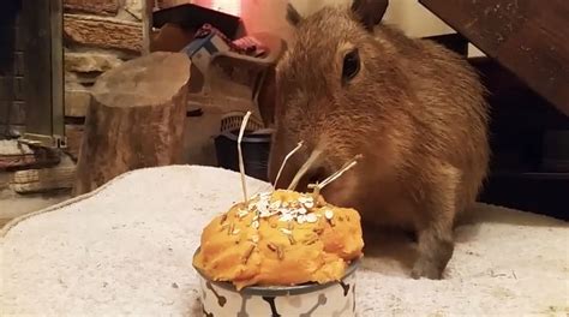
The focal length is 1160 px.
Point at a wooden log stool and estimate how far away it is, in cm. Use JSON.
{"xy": [135, 119], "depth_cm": 284.5}
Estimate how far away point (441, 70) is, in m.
2.38
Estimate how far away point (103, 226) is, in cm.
236.7
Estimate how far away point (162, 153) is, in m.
2.89
